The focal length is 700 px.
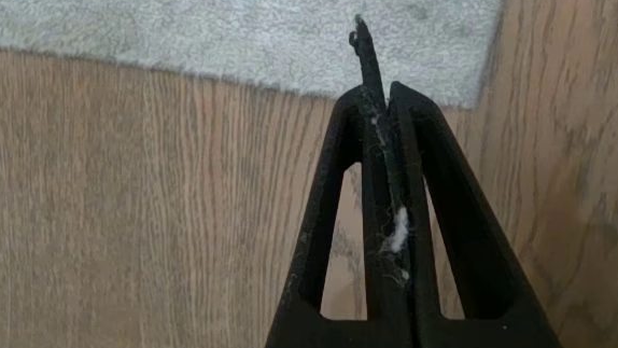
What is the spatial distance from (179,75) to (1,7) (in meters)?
0.124

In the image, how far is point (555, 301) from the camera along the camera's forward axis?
1.815 ft

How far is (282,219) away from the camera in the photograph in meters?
0.534

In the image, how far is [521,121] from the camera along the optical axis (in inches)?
19.17

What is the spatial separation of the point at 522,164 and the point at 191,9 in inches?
10.19

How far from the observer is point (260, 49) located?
1.478 feet

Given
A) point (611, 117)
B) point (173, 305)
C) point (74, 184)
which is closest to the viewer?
point (611, 117)

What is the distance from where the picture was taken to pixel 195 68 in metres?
0.463

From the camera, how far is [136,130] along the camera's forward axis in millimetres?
504

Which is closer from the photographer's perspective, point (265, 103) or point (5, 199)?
point (265, 103)

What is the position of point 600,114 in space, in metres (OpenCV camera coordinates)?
(0.205, -0.041, 0.481)

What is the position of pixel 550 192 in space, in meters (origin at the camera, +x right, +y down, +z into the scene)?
(0.179, 0.014, 0.511)

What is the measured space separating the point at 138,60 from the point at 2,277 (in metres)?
0.236

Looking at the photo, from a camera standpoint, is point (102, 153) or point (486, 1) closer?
point (486, 1)

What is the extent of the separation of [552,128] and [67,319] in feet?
1.374

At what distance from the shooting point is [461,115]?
1.599 ft

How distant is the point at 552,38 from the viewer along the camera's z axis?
0.459 meters

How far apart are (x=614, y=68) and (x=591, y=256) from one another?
0.153 meters

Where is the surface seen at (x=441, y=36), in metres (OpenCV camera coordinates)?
(0.086, -0.089, 0.442)

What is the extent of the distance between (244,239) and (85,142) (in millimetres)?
139

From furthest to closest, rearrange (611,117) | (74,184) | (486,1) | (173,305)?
(173,305), (74,184), (611,117), (486,1)

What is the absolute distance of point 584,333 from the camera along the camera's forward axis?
567 millimetres
